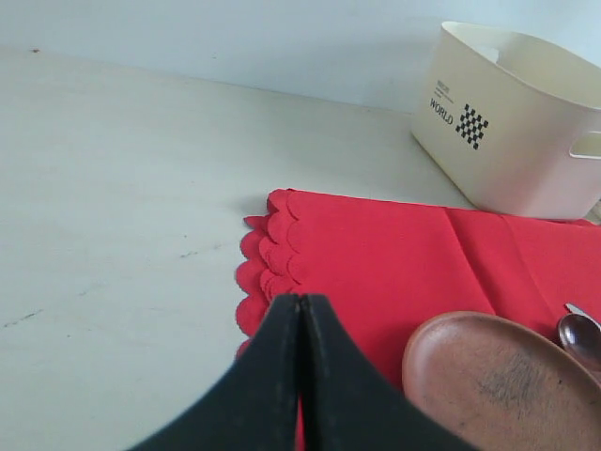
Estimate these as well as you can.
What's the distance from my viewpoint to the spot at (x=508, y=287)? -> 406 millimetres.
Tell me how far into the scene the spot at (x=47, y=316) sits, measured from the camera. -> 301 millimetres.
Which sits in front relative to the camera, the spot at (x=330, y=432) or the spot at (x=593, y=414)? -> The spot at (x=330, y=432).
How far away from the viewer does the spot at (x=82, y=279) sit? -> 329 millimetres.
Give the depth of the spot at (x=491, y=200) relative to the camera. -> 489 millimetres.
